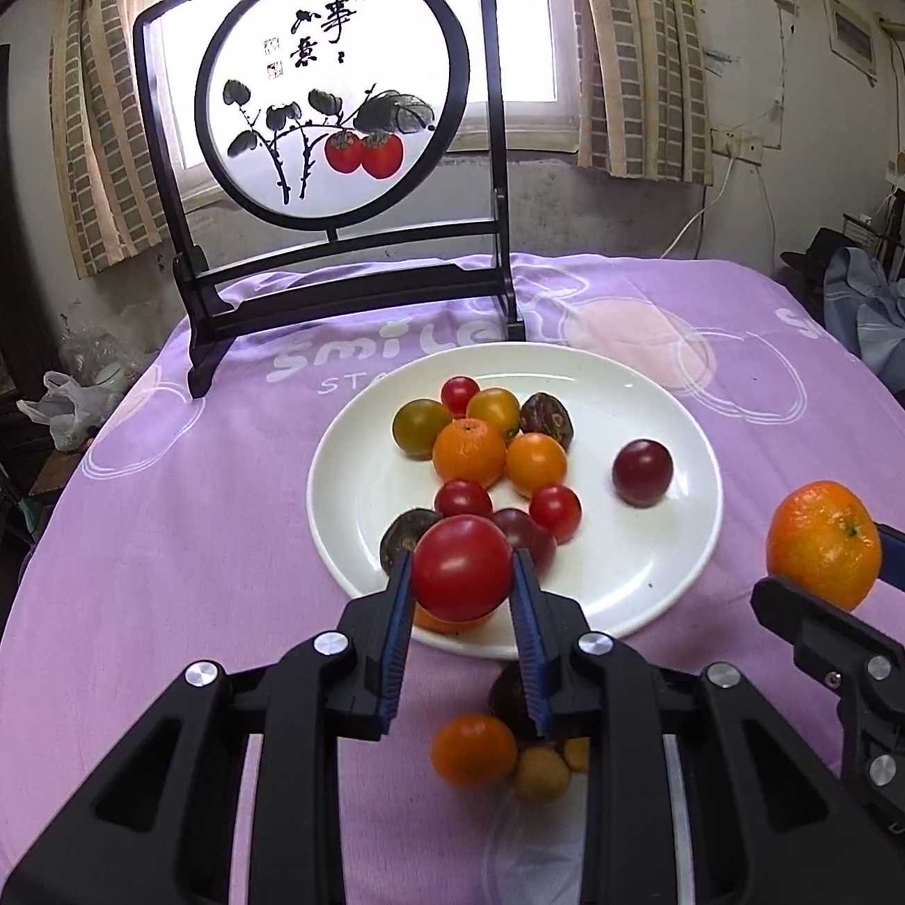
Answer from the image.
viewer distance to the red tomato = 103 mm
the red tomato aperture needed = 25 mm
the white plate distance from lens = 196 mm
